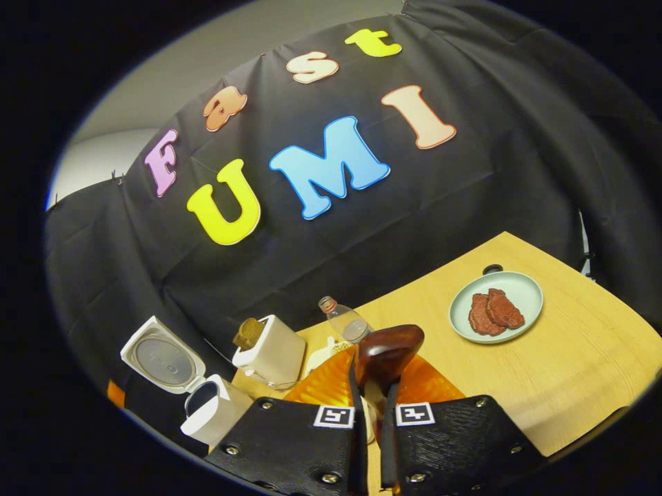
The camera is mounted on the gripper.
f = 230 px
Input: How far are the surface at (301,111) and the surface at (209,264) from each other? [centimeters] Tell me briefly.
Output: ~75.6 centimetres
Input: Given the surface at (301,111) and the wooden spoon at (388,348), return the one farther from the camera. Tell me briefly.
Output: The surface at (301,111) lies farther out.
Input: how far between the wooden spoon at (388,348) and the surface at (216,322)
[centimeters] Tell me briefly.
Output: About 103.0 centimetres, straight-line.
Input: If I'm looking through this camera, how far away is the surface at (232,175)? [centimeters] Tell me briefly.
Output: About 75.7 centimetres from the camera.
